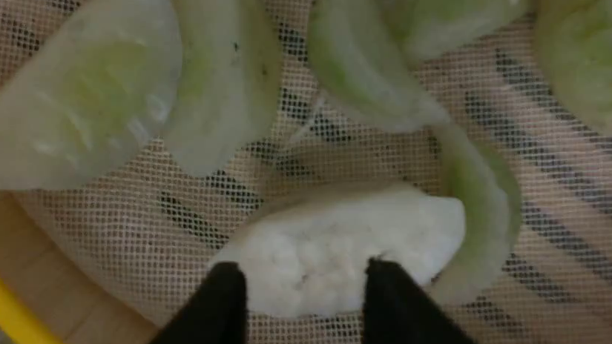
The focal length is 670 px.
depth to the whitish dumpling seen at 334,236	151 mm
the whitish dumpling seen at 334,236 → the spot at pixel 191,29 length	56 mm
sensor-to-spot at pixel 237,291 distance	103 mm
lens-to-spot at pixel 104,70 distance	140 mm
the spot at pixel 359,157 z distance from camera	162 mm
